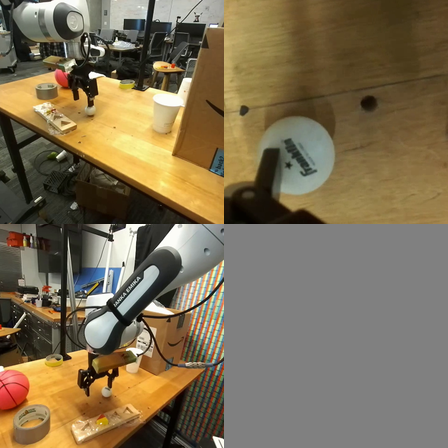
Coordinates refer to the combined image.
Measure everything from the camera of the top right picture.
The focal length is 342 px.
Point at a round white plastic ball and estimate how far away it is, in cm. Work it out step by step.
Pixel: (306, 154)
Opposite edges: (274, 122), (321, 184)
Size in pixels = sqrt((321 - 274)^2 + (184 - 122)^2) = 78 px
Real size ≈ 3.9 cm
Distance = focal length * real size / size in pixels = 342 * 3.9 / 78 = 17.1 cm
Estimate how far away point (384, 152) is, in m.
0.196
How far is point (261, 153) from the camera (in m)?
0.168
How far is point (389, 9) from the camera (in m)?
0.170
